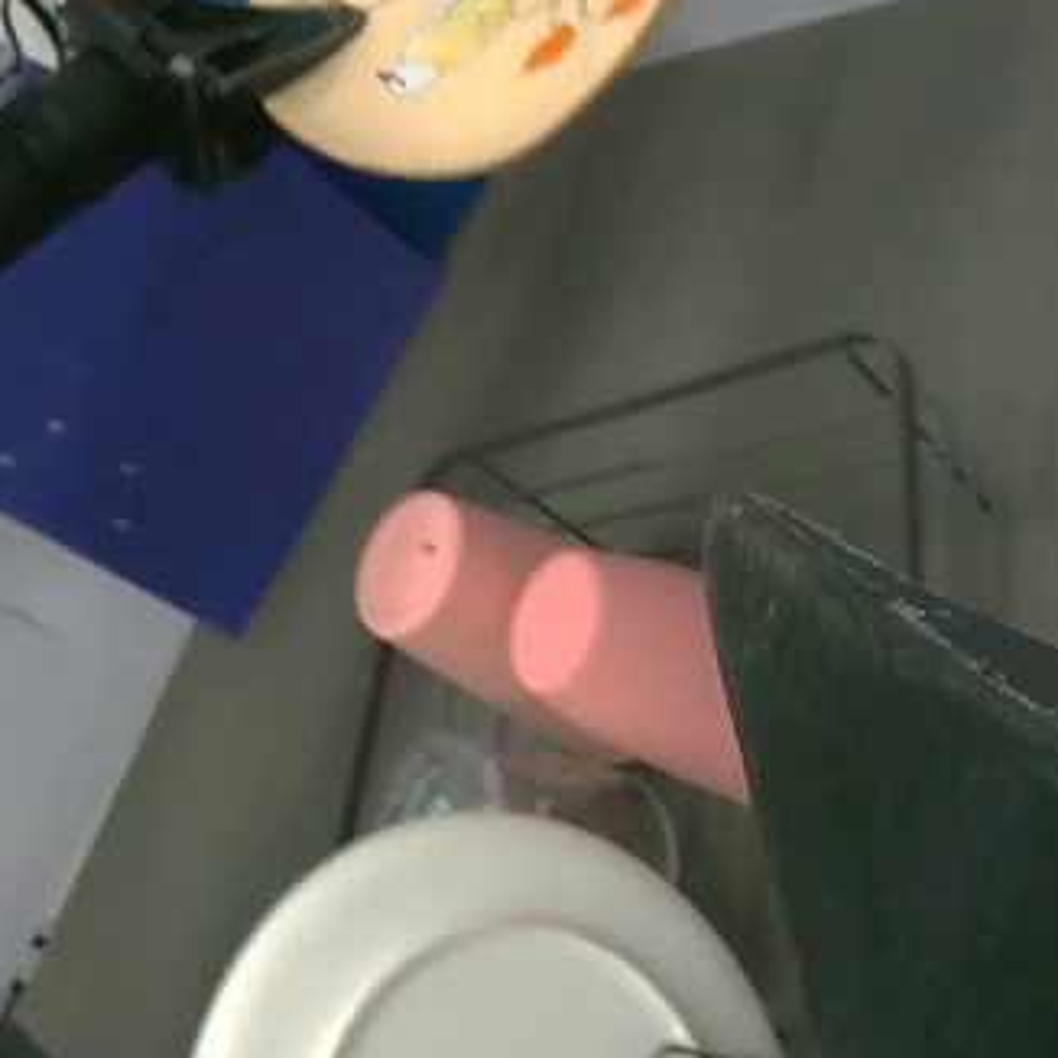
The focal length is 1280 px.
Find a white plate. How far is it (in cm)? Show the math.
Position in the image: (472, 962)
Edges: (235, 963), (735, 963)
Size in the image = 735 − 235 = 500 px
True size ≈ 16.8 cm
Depth = focal length × true size / size in the image = 1280 × 16.8 / 500 = 43.0 cm
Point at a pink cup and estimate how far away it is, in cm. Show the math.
Position in the image: (608, 627)
Edges: (614, 744), (693, 573)
Size in the image = √((693 − 614)² + (744 − 573)²) = 188 px
True size ≈ 6.7 cm
Depth = focal length × true size / size in the image = 1280 × 6.7 / 188 = 45.6 cm
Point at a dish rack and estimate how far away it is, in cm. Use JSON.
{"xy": [825, 426], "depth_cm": 57.9}
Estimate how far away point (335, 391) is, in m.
0.848
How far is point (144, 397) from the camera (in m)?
0.781
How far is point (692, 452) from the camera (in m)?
0.629
